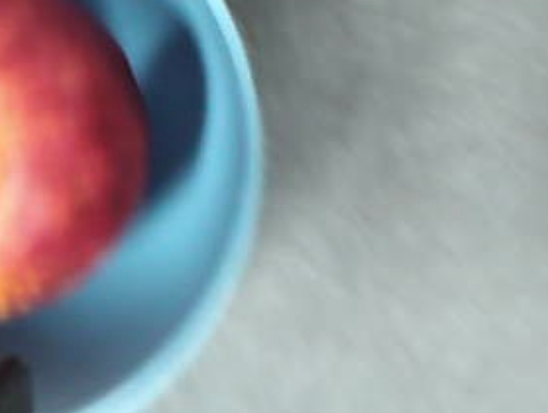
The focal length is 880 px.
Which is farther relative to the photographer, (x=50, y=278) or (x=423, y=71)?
(x=423, y=71)

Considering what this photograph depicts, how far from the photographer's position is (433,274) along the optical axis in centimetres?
22.3

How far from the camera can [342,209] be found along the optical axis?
22.4cm

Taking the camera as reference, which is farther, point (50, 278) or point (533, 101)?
point (533, 101)

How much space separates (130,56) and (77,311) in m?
0.062

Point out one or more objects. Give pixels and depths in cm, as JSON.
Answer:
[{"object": "bowl", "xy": [207, 215], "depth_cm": 19.2}]

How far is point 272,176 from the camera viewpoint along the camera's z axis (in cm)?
22.5

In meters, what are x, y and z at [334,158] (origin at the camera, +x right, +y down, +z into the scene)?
(0.015, -0.012, 0.223)

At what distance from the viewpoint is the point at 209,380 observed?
0.755 ft

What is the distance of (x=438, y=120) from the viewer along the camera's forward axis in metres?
0.220

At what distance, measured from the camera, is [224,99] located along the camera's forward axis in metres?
0.184

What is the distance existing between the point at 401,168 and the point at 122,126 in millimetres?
78

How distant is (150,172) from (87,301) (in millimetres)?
34

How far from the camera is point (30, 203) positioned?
0.165 meters

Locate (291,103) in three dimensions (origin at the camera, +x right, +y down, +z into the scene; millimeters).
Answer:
(4, -26, 223)

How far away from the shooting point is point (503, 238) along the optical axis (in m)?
0.221

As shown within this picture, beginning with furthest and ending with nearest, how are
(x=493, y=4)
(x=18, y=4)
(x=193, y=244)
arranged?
(x=493, y=4), (x=193, y=244), (x=18, y=4)

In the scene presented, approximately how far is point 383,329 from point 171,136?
7.2cm
